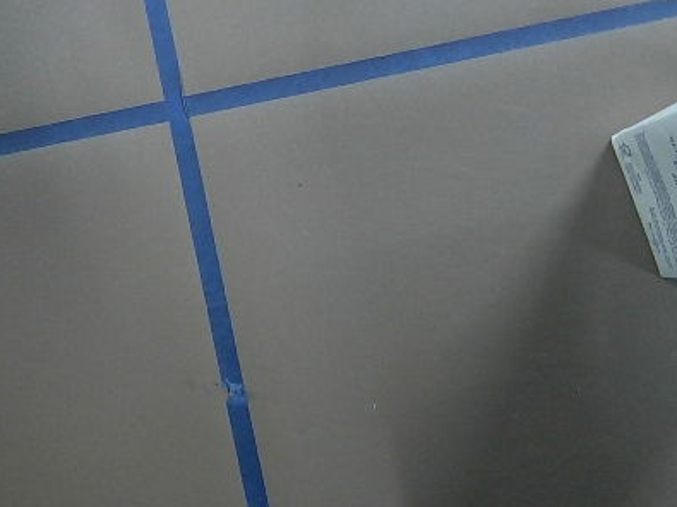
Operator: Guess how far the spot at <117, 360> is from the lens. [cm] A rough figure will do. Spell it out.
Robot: thirty-seven centimetres
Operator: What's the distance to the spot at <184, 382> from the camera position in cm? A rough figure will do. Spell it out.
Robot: thirty-seven centimetres
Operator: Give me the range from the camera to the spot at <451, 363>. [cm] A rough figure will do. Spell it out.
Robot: thirty-seven centimetres
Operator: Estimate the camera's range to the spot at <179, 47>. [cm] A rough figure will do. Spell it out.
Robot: thirty-six centimetres
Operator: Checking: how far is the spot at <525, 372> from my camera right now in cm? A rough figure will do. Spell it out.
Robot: thirty-seven centimetres
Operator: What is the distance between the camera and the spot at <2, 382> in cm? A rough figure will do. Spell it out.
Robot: thirty-seven centimetres
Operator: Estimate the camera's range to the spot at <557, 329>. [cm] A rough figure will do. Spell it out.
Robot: thirty-seven centimetres
